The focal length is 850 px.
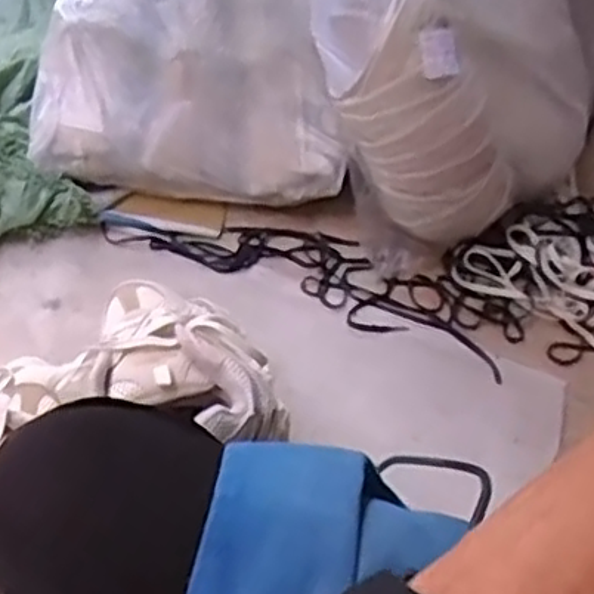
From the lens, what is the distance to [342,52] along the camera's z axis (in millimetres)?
1083

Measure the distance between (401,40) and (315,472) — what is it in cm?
69.4

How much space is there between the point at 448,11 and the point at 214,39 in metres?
0.287

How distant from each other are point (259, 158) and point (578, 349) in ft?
1.502

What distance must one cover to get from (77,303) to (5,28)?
0.612 metres

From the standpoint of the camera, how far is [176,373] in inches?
23.36

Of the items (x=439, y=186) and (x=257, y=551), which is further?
(x=439, y=186)

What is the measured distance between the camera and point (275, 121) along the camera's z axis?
111.3cm

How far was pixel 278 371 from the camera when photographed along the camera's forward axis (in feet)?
3.085

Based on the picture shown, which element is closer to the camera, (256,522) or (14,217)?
(256,522)

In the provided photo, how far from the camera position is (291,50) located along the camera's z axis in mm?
1114

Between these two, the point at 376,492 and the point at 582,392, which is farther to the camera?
the point at 582,392

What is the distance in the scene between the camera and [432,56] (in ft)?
3.244

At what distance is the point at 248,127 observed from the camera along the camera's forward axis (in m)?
1.111

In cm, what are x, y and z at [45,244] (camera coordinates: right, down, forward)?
(-31.7, -6.6, 104.2)

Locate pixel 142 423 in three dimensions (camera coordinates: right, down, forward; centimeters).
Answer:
(-7.6, 6.2, 40.9)

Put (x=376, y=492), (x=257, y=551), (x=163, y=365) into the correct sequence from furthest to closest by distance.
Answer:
1. (x=163, y=365)
2. (x=376, y=492)
3. (x=257, y=551)

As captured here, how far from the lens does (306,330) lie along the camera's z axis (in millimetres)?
1004

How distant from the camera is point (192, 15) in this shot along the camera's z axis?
1065 millimetres

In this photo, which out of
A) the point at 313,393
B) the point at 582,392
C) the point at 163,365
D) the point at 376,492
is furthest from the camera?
the point at 582,392

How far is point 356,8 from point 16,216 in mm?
494

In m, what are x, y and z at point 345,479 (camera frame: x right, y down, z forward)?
(0.021, 0.082, 0.390)

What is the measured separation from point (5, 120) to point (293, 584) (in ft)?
3.180
